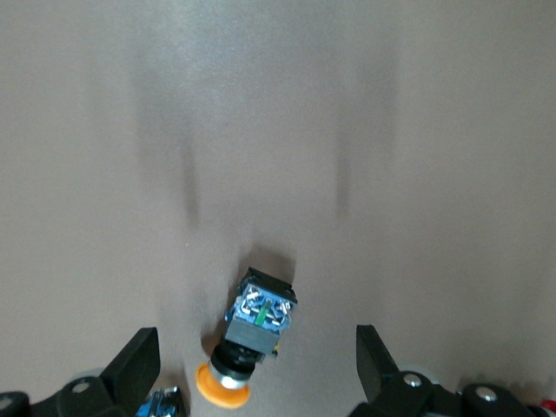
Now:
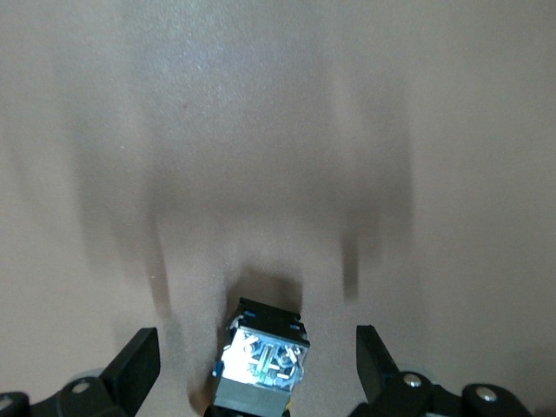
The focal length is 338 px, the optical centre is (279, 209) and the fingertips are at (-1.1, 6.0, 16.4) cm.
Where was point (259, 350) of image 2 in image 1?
[261, 302]
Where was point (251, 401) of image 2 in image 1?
[251, 338]
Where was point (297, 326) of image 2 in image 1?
[289, 291]
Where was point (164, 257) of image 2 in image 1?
[196, 232]
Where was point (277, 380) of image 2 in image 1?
[271, 326]
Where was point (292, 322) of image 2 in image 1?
[285, 288]
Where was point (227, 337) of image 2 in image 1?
[238, 292]
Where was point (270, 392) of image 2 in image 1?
[265, 333]
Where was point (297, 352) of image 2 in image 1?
[288, 307]
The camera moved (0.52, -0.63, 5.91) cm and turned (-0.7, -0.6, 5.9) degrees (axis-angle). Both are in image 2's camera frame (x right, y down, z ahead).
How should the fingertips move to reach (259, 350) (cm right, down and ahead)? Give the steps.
Same point in image 1: (261, 302)
Lens distortion: small
Without the rotation = (261, 302) rotated by (0.7, 0.6, -5.9) degrees = (274, 299)
Disparity in y = 299 - 350 = -51 px
Pixels from centre = 299 - 209 = 90 px
Depth = (focal length · move down - pixels from centre · move ahead) / disparity = (338 · (-0.63) - 90 · 5.91) / (-51) = (-212.94 - 531.9) / (-51) = -744.84 / (-51) = 14.6 cm
Right of the camera = (x - centre x) · depth / focal length = (259 - 279) · 14.6 / 338 = -0.9 cm
Down from the camera = (y - centre y) · depth / focal length = (350 - 209) · 14.6 / 338 = 6.1 cm
From the fingertips = (right, down, depth) - fingertips = (-0.9, 6.1, 14.6) - (-1.1, 6.0, 16.4) = (0.2, 0.1, -1.8) cm
Is that point where the fingertips would close? yes
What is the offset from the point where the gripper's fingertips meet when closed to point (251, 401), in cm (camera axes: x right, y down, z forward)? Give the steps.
Same point in image 1: (251, 338)
Lens distortion: small
Without the rotation = (251, 338) rotated by (0.7, 0.6, -5.9) degrees = (268, 335)
Disparity in y = 335 - 401 = -66 px
Pixels from centre = 335 - 209 = 126 px
Depth = (focal length · move down - pixels from centre · move ahead) / disparity = (338 · (-0.63) - 126 · 5.91) / (-66) = (-212.94 - 744.66) / (-66) = -957.6 / (-66) = 14.5 cm
Right of the camera = (x - centre x) · depth / focal length = (251 - 279) · 14.5 / 338 = -1.2 cm
Down from the camera = (y - centre y) · depth / focal length = (401 - 209) · 14.5 / 338 = 8.2 cm
From the fingertips = (right, down, depth) - fingertips = (-1.2, 8.2, 14.5) - (-1.1, 6.0, 16.4) = (-0.1, 2.2, -1.9) cm
Is that point where the fingertips would close? no
